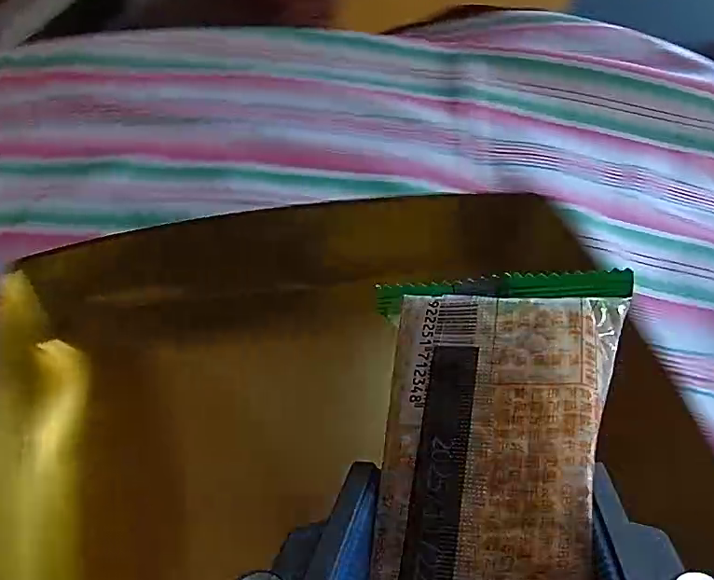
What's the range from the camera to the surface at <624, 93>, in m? About 0.450 m.
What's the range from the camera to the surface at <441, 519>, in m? About 0.097 m.
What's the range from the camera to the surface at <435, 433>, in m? About 0.107 m.
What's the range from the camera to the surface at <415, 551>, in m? About 0.095 m.
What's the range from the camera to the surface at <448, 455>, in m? About 0.104 m.
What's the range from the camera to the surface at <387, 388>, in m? About 0.266 m.
